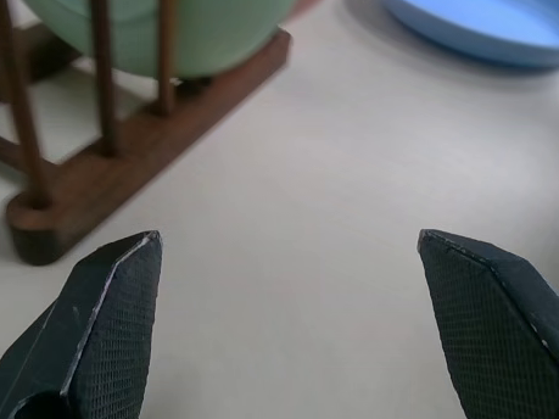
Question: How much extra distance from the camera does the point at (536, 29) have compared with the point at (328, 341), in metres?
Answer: 0.252 metres

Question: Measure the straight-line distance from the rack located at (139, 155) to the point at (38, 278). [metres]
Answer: 0.064 metres

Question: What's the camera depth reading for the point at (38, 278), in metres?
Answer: 0.170 metres

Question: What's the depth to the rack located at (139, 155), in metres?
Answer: 0.201 metres

